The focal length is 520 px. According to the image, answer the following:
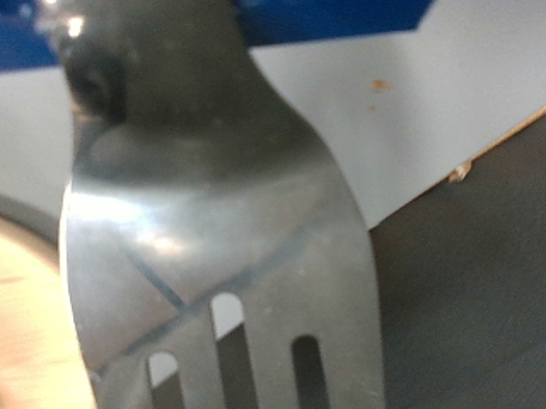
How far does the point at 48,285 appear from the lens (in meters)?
0.163

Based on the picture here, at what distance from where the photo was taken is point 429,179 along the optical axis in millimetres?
180

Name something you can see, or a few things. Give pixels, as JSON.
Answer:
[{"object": "slotted metal blade", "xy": [222, 256]}]

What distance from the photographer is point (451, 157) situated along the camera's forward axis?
17.7 centimetres

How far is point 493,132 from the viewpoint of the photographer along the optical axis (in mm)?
174

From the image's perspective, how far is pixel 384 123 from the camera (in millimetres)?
169

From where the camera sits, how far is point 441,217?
1.403 ft

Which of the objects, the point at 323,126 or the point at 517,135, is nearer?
the point at 323,126

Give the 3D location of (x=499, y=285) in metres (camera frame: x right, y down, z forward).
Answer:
(0.141, 0.054, 0.339)

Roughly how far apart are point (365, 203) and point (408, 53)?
2.04 inches

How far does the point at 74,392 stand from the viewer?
0.606 feet

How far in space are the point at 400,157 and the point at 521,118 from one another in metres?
0.041

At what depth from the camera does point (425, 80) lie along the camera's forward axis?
0.164 m

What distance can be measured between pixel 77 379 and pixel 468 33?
0.561 ft

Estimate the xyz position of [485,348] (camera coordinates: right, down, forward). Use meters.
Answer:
(0.121, 0.087, 0.311)

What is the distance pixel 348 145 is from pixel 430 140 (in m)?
0.027

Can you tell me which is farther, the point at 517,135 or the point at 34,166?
the point at 517,135

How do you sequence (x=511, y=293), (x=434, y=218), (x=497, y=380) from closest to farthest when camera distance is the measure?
(x=497, y=380) < (x=511, y=293) < (x=434, y=218)
